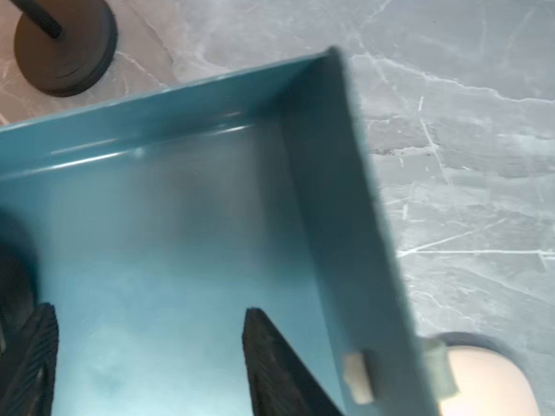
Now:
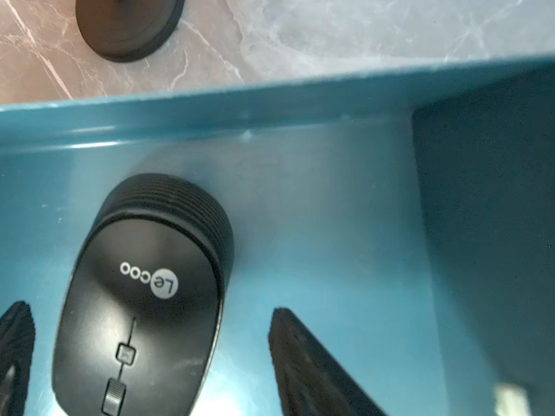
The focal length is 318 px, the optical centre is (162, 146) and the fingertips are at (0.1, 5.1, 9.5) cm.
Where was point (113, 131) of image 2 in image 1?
[40, 157]
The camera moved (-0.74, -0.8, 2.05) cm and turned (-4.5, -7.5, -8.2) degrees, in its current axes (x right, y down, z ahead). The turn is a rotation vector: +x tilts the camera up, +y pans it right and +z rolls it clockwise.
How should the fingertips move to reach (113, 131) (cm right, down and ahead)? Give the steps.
In image 1: (40, 157)
Lens distortion: small, but non-square pixels can throw off triangulation
Depth by eye ≈ 14.1 cm
Right of the camera = (x − centre x) × depth ÷ focal length = (113 − 162) × 14.1 ÷ 318 = -2.2 cm
Down from the camera = (y − centre y) × depth ÷ focal length = (131 − 146) × 14.1 ÷ 318 = -0.7 cm
Offset = (right, down, depth) − fingertips = (-2.2, -0.7, 14.1) − (0.1, 5.1, 9.5) = (-2.3, -5.8, 4.6) cm
Would closing now pinch that exact spot? no
